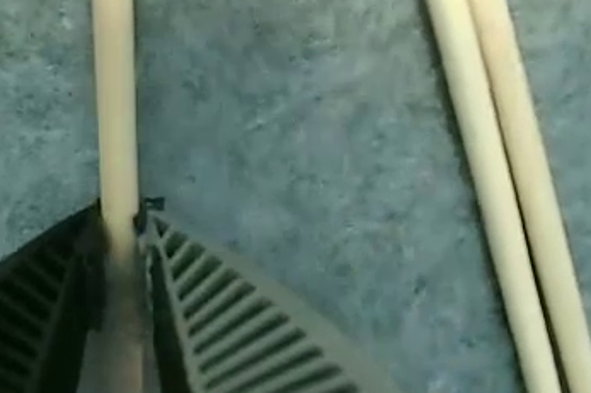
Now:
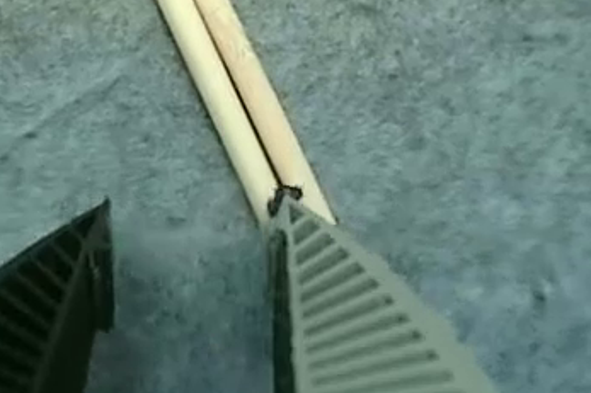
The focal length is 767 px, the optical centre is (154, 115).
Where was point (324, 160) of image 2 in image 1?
[563, 170]
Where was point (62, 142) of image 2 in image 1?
[292, 135]
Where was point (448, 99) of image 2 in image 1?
out of view
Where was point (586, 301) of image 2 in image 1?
out of view
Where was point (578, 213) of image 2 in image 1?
out of view
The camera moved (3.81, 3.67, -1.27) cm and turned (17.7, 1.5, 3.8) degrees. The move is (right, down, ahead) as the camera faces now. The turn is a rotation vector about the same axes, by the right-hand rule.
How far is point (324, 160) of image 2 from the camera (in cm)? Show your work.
In image 1: (563, 170)
Lens distortion: small
Without the rotation = (563, 170) rotated by (-17.7, -1.5, -3.8) degrees = (575, 390)
Disparity in x = 575 - 324 = 251 px
Pixels from centre = 575 - 154 = 421 px
Depth = (focal length * move right - pixels from centre * move ahead) / disparity = (767 * 3.81 - 421 * (-1.27)) / 251 = (2922.27 - (-534.67)) / 251 = 3456.94 / 251 = 13.8 cm
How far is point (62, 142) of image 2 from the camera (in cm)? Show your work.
In image 1: (292, 135)
Lens distortion: small
Without the rotation = (292, 135) rotated by (-17.7, -1.5, -3.8) degrees = (288, 372)
Disparity in y = 372 - 142 = 230 px
Pixels from centre = 372 - 115 = 257 px
Depth = (focal length * move down - pixels from centre * move ahead) / disparity = (767 * 3.67 - 257 * (-1.27)) / 230 = (2814.89 - (-326.39)) / 230 = 3141.28 / 230 = 13.7 cm
